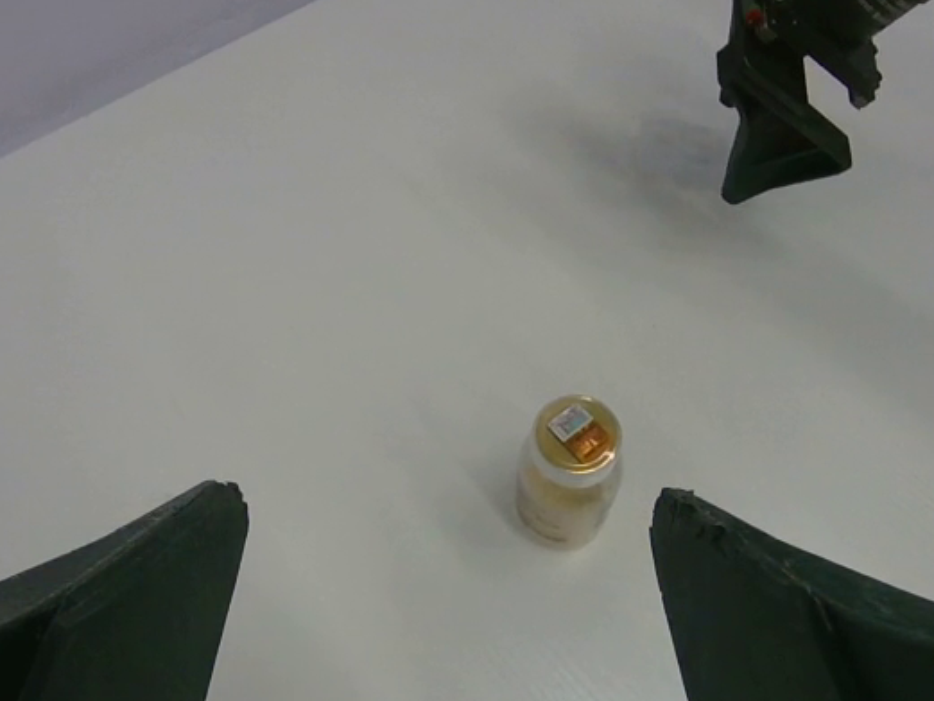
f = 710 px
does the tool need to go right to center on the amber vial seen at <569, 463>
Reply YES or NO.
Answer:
YES
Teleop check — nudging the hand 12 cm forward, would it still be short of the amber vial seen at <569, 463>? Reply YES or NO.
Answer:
NO
